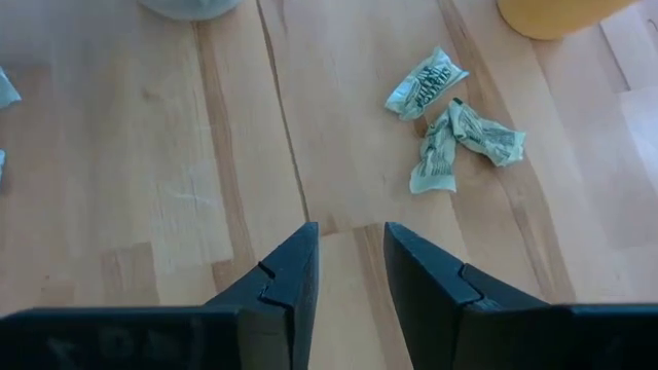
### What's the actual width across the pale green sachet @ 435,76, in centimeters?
around 2.2 centimeters

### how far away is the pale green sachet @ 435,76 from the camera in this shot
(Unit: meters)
around 0.204 meters

